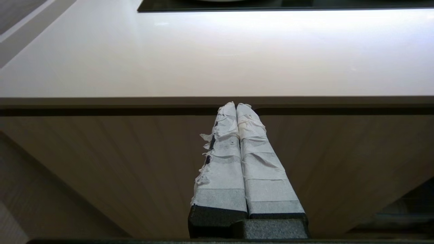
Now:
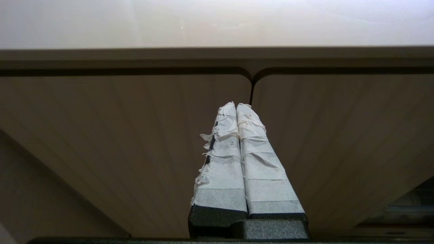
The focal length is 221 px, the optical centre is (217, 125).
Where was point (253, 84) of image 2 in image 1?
hidden
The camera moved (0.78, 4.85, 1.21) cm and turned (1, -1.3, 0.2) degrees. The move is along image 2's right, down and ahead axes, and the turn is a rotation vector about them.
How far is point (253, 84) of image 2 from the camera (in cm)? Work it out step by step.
Match in image 1: hidden, so can't triangulate
Depth by eye ≈ 22.8 cm
